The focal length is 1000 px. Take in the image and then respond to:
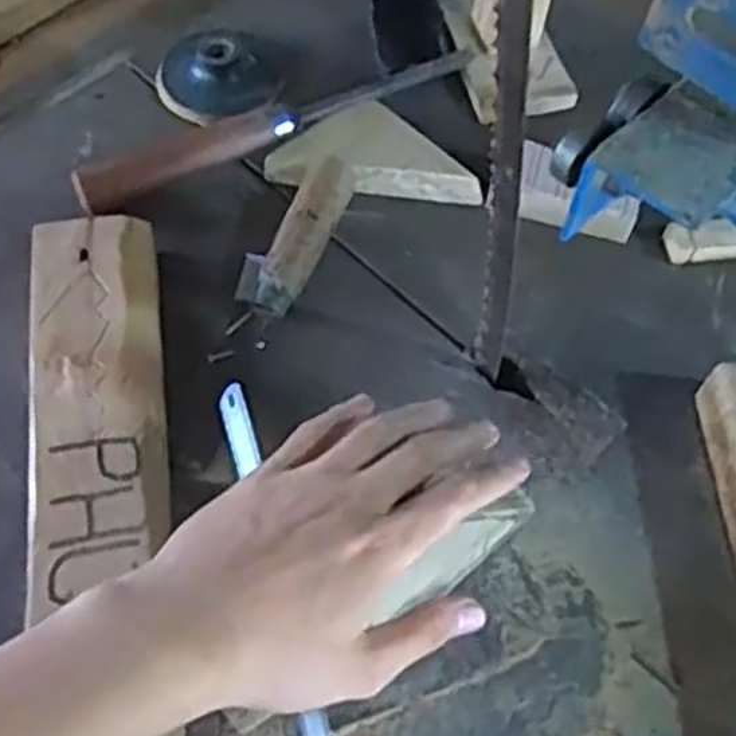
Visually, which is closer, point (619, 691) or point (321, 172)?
point (619, 691)

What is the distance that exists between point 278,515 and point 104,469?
18.4 cm

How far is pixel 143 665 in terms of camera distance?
1.085 feet

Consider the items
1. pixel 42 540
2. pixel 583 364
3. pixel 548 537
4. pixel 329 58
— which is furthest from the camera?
pixel 329 58

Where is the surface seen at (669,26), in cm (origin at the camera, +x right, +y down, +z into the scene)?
(12.0, -13.6, 39.8)

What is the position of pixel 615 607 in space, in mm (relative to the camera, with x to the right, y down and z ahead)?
(132, 128, 542)

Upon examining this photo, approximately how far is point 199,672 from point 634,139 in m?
0.255

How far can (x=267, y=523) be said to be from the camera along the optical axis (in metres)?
0.379

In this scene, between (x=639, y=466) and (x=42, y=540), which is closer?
(x=42, y=540)

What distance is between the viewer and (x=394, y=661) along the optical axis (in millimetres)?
382

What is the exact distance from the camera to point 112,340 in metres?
0.571

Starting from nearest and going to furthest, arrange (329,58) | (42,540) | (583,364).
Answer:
(42,540), (583,364), (329,58)

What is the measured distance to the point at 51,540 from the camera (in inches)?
20.16

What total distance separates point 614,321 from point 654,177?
0.906 ft

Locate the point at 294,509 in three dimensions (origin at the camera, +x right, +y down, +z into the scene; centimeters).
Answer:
(-2.8, 5.5, 38.5)

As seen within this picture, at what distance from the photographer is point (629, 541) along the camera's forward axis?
22.14 inches

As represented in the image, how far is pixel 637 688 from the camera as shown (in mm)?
521

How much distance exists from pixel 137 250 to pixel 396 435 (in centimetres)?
25.9

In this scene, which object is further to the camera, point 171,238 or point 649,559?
point 171,238

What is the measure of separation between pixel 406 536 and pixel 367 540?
0.055 ft

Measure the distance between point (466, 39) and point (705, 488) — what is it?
0.367 metres

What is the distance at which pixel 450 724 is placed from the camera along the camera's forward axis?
1.672 ft

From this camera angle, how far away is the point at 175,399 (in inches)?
23.16
